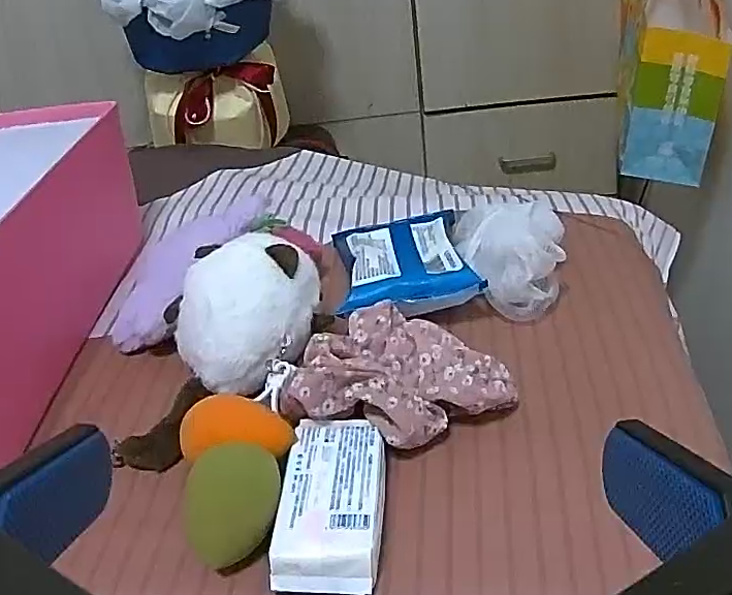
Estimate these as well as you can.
Input: Need the farther of the packet at pixel [405, 260] and the spot at pixel [661, 106] from the camera.
Output: The spot at pixel [661, 106], it's more distant.
Input: Could you estimate how far the table cover at pixel [508, 519] is from the camera?
Output: 32.1 centimeters.
Input: I need to know which of the spot at pixel [519, 173] and the cloth at pixel [405, 373] is farther from the camera.
Output: The spot at pixel [519, 173], by depth.
Input: Depth reading at the spot at pixel [636, 184]?
Output: Depth: 131.3 centimeters.
Input: Depth to the spot at pixel [372, 26], please.
Output: That's 116.6 centimeters.
